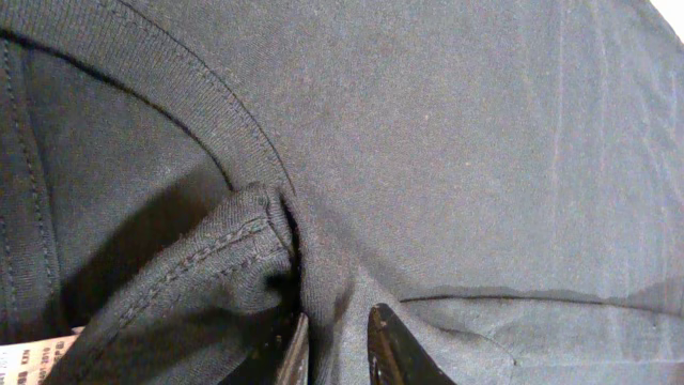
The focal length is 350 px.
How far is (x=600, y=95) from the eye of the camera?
0.819 ft

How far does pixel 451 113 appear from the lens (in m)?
0.174

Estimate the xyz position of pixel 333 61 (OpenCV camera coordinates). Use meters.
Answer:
(-0.004, -0.052, 0.137)

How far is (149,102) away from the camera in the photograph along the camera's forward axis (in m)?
0.105

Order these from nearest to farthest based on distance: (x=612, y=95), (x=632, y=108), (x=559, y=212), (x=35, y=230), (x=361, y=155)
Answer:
(x=35, y=230) → (x=361, y=155) → (x=559, y=212) → (x=612, y=95) → (x=632, y=108)

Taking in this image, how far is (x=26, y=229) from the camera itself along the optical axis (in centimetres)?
9.0

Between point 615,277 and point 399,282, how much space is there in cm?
25.8

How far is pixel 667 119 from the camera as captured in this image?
326mm

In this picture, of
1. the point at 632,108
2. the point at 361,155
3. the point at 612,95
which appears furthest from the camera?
the point at 632,108

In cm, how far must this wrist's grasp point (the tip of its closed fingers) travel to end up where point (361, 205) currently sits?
6.2

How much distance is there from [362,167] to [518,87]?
11.5 centimetres

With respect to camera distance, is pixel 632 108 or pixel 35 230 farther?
pixel 632 108

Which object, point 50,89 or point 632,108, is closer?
point 50,89

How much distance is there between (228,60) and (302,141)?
3.8 centimetres

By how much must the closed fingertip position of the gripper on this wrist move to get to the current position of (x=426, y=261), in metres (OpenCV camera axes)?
(0.043, 0.000, 0.078)

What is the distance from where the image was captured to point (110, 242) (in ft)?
0.334

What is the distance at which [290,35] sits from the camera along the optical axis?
0.126m

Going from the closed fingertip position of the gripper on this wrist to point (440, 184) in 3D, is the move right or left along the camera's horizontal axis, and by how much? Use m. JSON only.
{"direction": "right", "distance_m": 0.050}

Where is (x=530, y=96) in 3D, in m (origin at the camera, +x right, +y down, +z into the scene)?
(0.111, -0.057, 0.204)

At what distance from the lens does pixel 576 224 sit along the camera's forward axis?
256 mm

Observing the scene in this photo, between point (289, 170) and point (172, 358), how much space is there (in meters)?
0.072

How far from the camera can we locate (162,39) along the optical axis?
0.105m

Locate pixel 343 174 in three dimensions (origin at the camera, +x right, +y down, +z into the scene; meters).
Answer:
(0.000, -0.008, 0.144)

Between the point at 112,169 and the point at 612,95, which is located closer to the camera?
the point at 112,169

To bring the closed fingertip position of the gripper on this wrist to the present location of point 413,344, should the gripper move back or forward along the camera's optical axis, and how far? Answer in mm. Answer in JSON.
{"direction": "back", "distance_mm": 27}

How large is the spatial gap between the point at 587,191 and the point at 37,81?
31.4 cm

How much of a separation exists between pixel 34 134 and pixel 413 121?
0.446 ft
